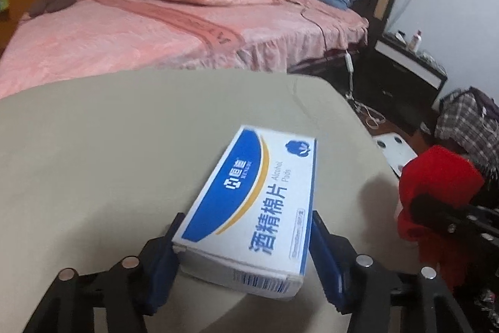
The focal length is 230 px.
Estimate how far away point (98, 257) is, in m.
0.112
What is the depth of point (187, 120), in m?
0.208
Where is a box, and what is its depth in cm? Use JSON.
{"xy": [243, 237], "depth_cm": 9.1}
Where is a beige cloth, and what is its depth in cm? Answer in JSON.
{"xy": [61, 175], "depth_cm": 14.4}
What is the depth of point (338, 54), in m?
1.107
